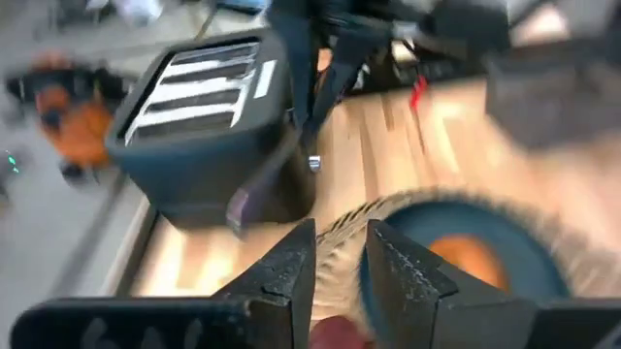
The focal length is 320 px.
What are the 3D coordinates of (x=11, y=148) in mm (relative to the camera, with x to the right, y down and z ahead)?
(-2046, -195, 2106)

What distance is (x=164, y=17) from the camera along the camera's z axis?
3.002 meters

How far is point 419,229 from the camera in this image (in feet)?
1.211

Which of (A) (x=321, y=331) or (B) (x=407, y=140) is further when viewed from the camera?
(B) (x=407, y=140)

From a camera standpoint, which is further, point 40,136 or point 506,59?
point 40,136

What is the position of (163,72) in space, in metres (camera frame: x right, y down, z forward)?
(-0.208, -0.146, 0.432)

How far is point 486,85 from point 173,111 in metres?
0.495

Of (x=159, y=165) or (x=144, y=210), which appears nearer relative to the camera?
(x=159, y=165)

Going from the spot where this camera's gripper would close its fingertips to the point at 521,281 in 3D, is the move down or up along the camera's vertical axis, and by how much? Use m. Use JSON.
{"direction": "down", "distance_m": 0.090}

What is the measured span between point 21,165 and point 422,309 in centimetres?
268.9

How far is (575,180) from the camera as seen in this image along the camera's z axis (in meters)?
0.400

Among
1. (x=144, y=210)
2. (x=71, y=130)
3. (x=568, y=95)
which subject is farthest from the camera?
(x=71, y=130)

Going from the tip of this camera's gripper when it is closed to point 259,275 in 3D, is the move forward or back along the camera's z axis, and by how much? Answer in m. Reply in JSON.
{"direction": "back", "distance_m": 0.044}

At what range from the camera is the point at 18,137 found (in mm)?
2185

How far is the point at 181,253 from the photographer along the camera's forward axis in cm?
43.1

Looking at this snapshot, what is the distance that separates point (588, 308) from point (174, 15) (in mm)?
3599

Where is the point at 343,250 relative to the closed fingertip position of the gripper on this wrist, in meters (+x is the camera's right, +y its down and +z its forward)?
(0.027, 0.072, 0.282)

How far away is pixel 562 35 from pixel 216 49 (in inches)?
23.51

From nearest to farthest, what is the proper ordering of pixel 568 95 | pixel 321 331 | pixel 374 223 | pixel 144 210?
pixel 374 223
pixel 321 331
pixel 568 95
pixel 144 210

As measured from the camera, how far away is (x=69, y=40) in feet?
9.884

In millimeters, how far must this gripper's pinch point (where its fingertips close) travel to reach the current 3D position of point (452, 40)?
146

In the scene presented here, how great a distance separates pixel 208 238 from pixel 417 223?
0.281 metres

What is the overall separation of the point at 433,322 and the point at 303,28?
17.8cm

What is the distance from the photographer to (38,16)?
11.541 ft

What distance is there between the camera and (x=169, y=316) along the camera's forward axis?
0.035 metres

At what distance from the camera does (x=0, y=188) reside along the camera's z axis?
6.055 feet

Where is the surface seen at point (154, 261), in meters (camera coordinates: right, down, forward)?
(-0.218, 0.115, 0.430)
